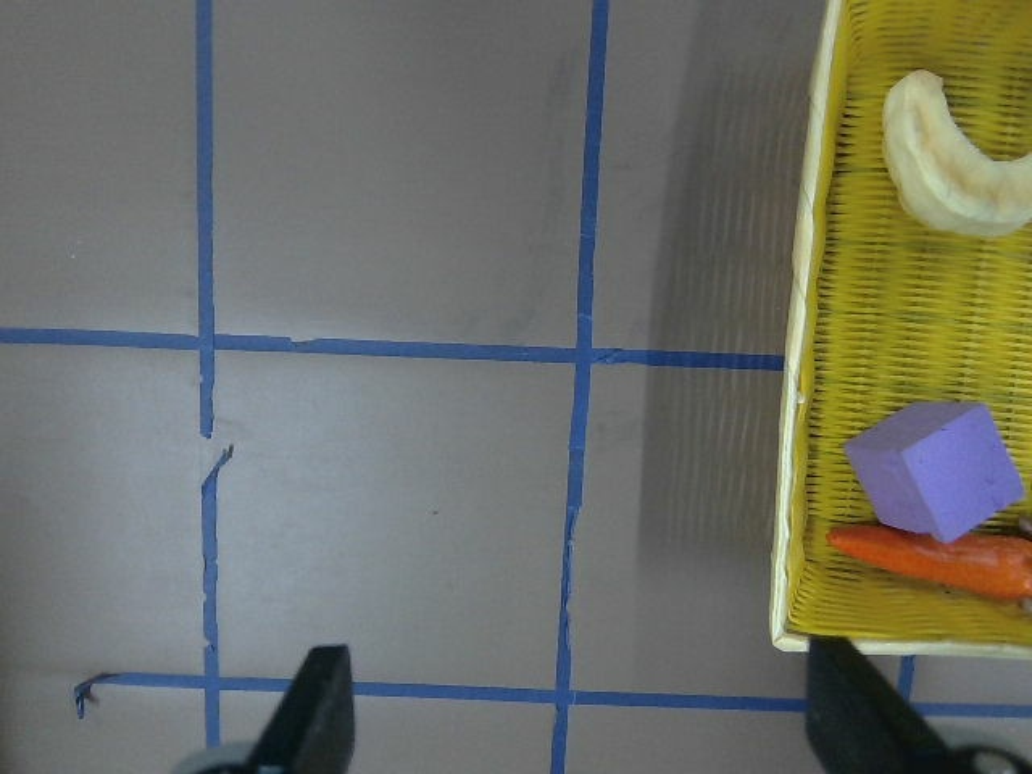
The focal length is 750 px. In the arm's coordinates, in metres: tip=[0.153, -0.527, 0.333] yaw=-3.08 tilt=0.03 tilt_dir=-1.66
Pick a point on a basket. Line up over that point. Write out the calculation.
Basket: at (908, 313)
Going straight down, the gripper lands at: (540, 437)
Gap right in the picture ≈ 0.234 m
Gap up in the picture ≈ 0.077 m
Picture right, in the arm's axes = (cos(yaw), sin(yaw)) = (cos(-3.08), sin(-3.08)) = (-0.998, -0.062)
Picture up, in the arm's axes = (-sin(yaw), cos(yaw)) = (0.062, -0.998)
Move = gap right × picture right + gap up × picture up = 0.234 × (-0.998, -0.062) + 0.077 × (0.062, -0.998) = (-0.229, -0.091) m
Goal = tip + move = (0.153, -0.527) + (-0.229, -0.091) = (-0.076, -0.618) m
Distance to move = √((-0.229)² + (-0.091)²) = 0.246 m
Lined up already (within 0.02 m)? 0.246 ≥ 0.02, so no
